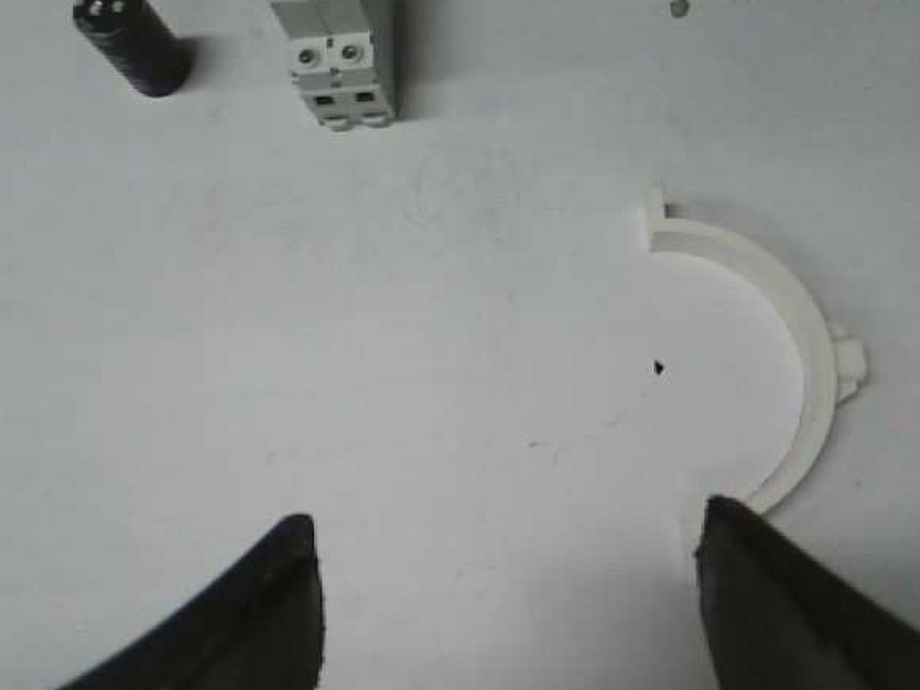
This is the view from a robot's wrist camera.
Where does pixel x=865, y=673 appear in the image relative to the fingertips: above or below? below
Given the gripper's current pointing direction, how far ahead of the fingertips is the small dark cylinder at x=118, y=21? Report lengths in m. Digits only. 0.254
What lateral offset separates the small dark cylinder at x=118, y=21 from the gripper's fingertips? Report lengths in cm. 16.4 to the left
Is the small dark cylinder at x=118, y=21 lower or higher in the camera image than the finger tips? higher
